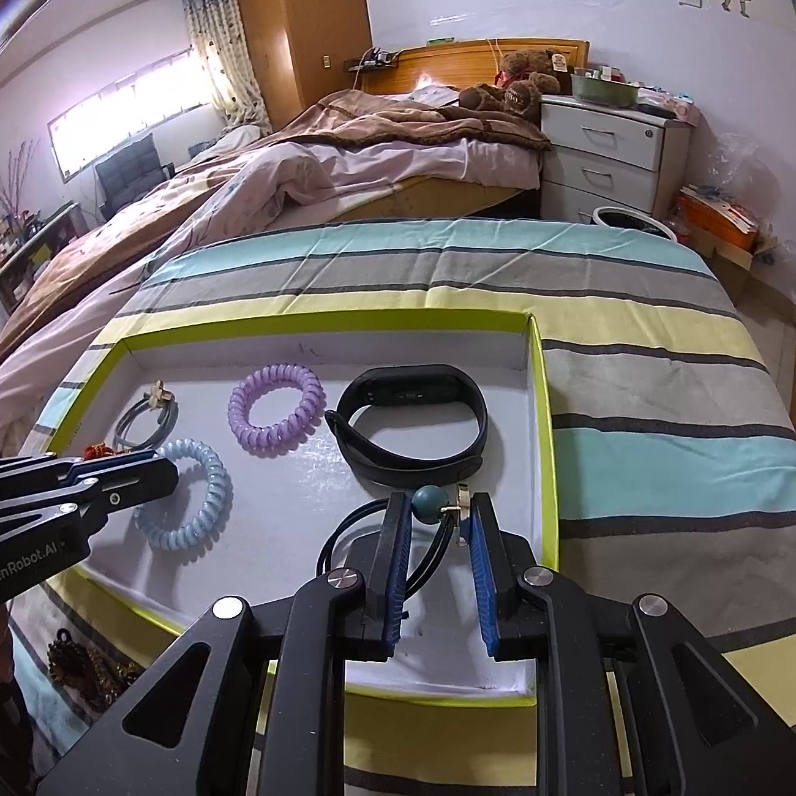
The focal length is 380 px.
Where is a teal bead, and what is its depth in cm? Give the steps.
Pixel: (430, 498)
Edges: (420, 521), (437, 487)
Size in pixels = sqrt((437 - 420)^2 + (521 - 487)^2) = 38 px
Actual size ≈ 1.3 cm
Distance = focal length * actual size / size in pixels = 380 * 1.3 / 38 = 13.0 cm
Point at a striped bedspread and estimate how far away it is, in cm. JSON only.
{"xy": [685, 490], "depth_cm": 13.2}
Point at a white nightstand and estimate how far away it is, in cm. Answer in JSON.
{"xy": [610, 156], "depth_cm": 81.3}
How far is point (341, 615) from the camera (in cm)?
6.9
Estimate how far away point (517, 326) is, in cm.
16.4
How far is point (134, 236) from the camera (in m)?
0.578
